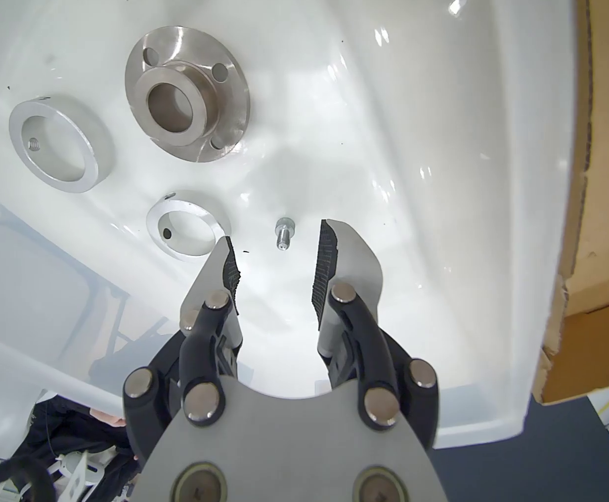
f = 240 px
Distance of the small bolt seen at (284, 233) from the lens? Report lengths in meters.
The depth is 0.147 meters.

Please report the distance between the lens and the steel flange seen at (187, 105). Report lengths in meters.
About 0.092 meters from the camera.

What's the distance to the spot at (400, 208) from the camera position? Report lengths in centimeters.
14.6 centimeters from the camera.

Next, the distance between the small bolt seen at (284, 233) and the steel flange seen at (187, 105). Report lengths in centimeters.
About 8.2 centimeters apart.

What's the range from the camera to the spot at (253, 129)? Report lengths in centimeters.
Estimated at 11.6 centimeters.

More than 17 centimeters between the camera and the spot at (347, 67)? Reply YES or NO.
NO.

